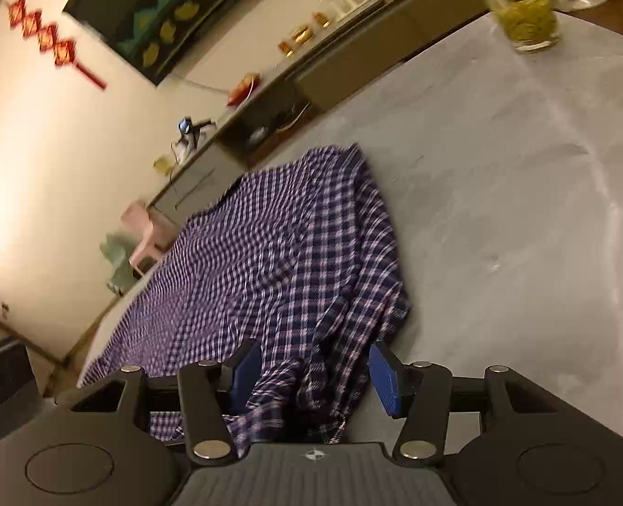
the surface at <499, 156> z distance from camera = 28 cm.
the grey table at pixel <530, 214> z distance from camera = 23 cm.
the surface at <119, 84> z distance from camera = 167 cm.
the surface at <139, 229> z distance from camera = 236 cm.
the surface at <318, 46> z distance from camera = 137 cm.
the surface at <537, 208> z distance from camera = 23 cm.
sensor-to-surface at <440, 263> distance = 27 cm.
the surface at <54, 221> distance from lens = 237 cm.
